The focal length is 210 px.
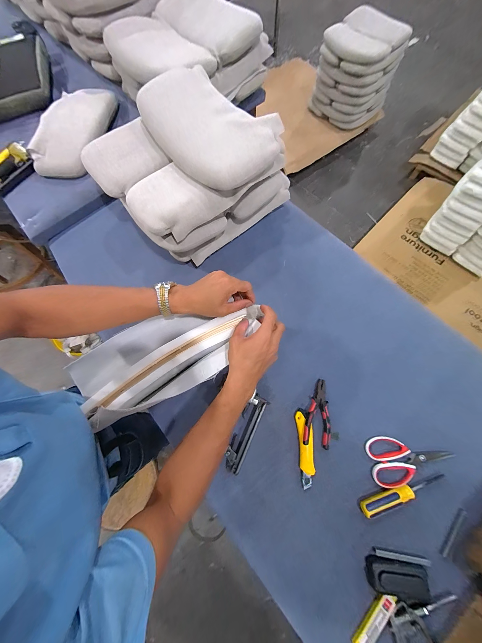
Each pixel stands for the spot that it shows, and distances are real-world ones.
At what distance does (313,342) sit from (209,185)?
0.49 meters

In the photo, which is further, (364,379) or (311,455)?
(364,379)

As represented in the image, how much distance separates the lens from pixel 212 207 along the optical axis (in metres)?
0.54

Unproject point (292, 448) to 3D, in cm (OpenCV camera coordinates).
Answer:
(12.5, 30.6, 49.9)

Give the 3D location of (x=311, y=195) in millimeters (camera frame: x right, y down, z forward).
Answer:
(558, -999, 1640)

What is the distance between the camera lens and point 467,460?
47.6 centimetres

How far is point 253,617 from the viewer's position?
0.92m

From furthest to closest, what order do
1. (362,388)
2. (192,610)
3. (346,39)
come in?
(346,39), (192,610), (362,388)

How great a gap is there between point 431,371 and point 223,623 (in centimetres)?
135.4

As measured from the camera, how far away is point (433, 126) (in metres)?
1.70

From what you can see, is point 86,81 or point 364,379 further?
point 86,81

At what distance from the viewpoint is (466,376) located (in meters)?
0.54

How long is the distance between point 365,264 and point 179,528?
29.37 inches

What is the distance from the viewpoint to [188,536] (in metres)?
1.02

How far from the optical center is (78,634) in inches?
5.98

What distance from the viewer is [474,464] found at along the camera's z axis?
18.56 inches

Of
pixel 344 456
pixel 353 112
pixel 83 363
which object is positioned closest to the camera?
pixel 83 363

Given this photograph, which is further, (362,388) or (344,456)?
(362,388)

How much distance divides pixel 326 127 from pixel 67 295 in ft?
7.33

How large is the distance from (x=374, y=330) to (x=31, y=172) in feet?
4.26

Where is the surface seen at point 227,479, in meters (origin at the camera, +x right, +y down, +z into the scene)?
(-0.032, 0.371, 0.486)

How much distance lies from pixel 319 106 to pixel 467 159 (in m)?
1.13

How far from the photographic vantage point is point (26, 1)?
39.91 inches
